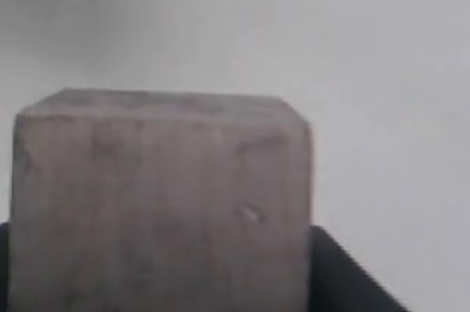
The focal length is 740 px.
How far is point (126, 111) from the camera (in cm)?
8.9
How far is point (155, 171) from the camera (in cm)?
8.7
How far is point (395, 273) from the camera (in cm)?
16.6
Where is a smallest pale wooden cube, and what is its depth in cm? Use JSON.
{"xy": [161, 222], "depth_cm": 8.7}
